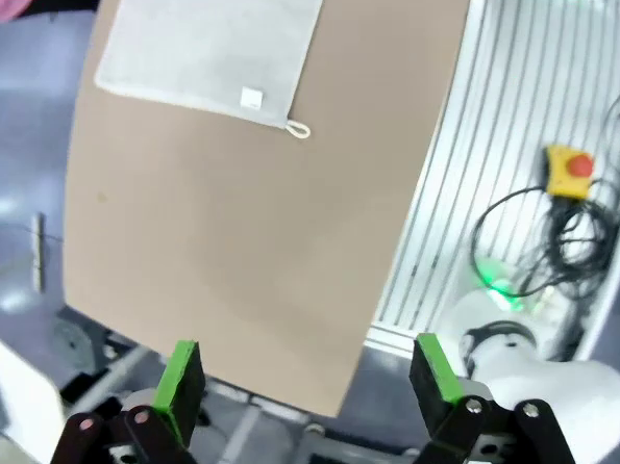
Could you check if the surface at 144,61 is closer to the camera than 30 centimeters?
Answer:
no
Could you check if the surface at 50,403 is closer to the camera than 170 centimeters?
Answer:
yes
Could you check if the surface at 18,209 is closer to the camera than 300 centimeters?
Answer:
yes
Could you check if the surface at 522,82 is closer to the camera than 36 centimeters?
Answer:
no
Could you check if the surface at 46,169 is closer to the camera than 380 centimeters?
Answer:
yes
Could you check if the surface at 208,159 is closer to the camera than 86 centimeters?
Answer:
yes
